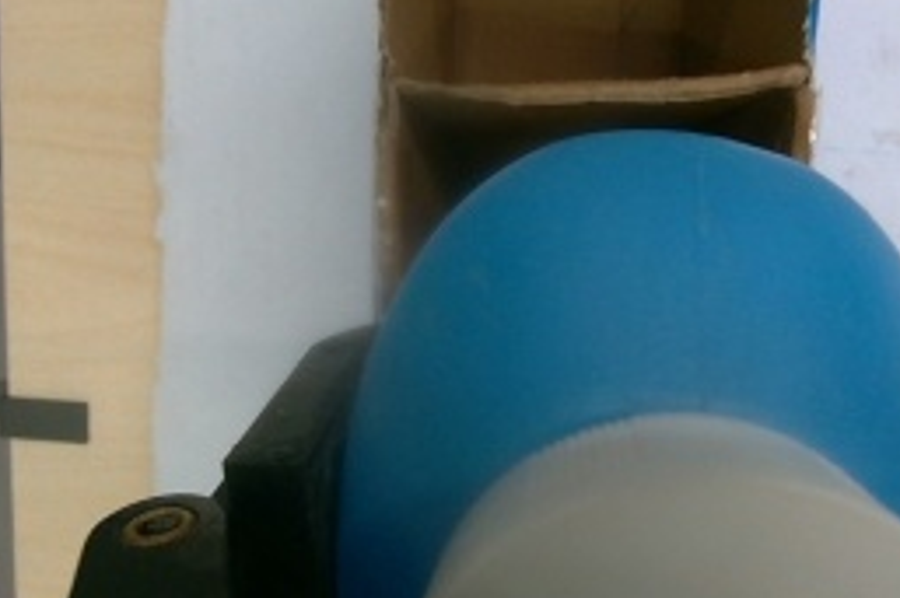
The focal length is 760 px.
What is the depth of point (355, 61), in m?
0.336
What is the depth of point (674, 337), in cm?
8.1
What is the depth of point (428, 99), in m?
0.177
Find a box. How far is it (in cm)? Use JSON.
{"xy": [579, 22], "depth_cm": 32.6}
